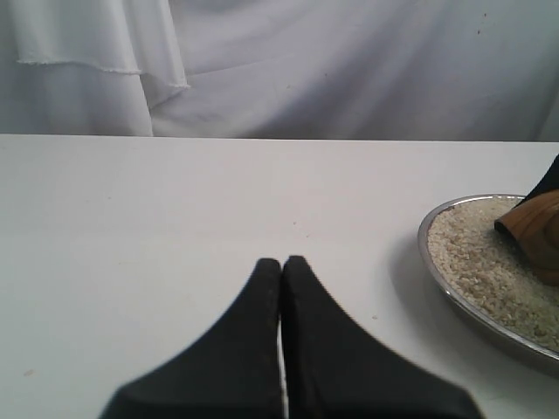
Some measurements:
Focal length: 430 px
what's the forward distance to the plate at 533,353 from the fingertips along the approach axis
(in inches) 5.1
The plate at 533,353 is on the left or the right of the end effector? right
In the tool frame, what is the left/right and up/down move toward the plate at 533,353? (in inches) 6.5 right / 5.1 down
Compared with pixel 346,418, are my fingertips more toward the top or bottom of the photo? top
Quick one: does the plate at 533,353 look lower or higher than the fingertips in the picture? lower
